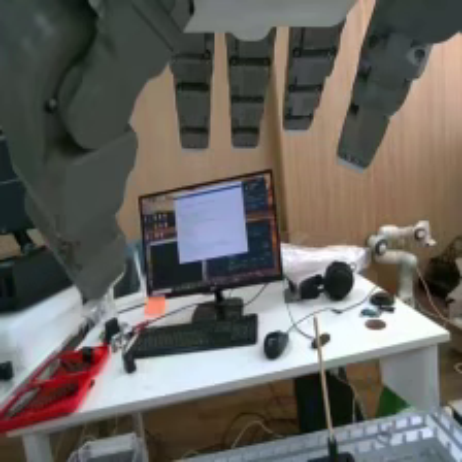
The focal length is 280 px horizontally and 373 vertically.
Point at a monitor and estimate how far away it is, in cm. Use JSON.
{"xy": [211, 232], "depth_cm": 110.5}
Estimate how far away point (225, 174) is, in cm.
262.8
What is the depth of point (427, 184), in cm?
268.9
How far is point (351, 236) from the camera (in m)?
2.595
